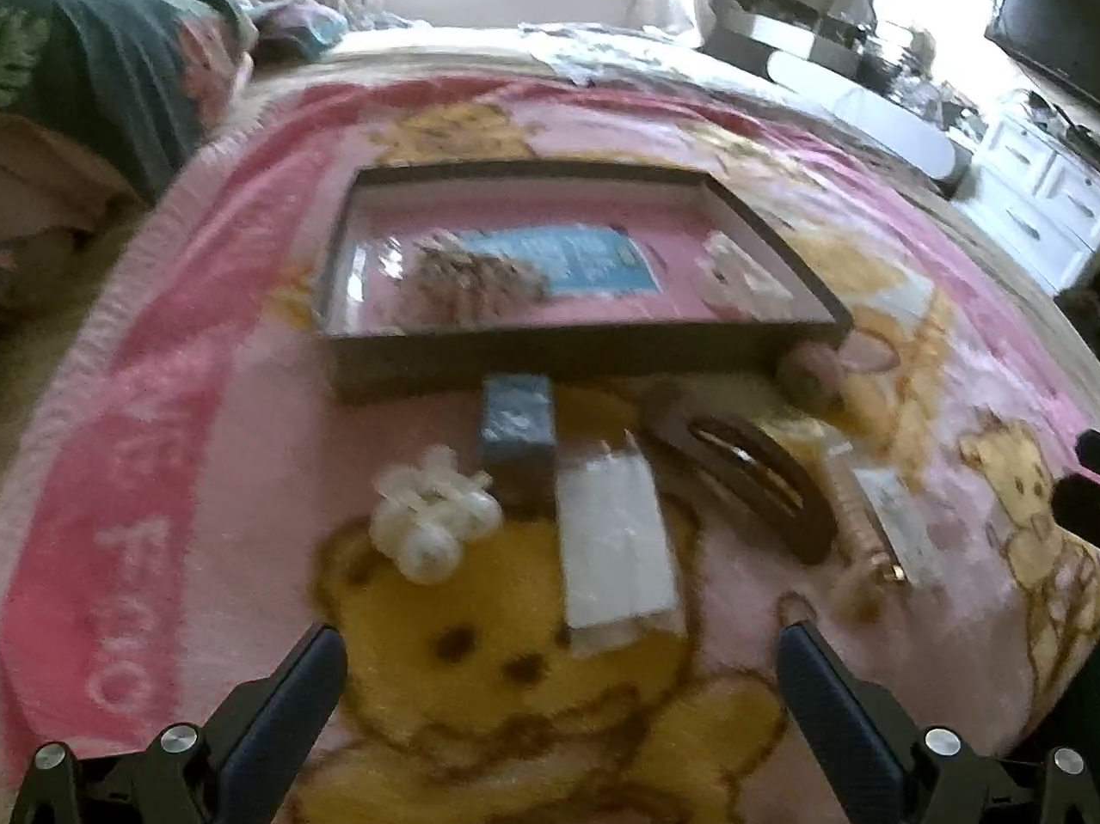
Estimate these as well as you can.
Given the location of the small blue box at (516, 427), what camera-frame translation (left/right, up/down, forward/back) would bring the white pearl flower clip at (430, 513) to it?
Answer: Right: 2.7 cm, up: 3.3 cm, forward: 3.2 cm
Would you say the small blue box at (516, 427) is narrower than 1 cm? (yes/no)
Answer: No
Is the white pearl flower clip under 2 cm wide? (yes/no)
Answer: No
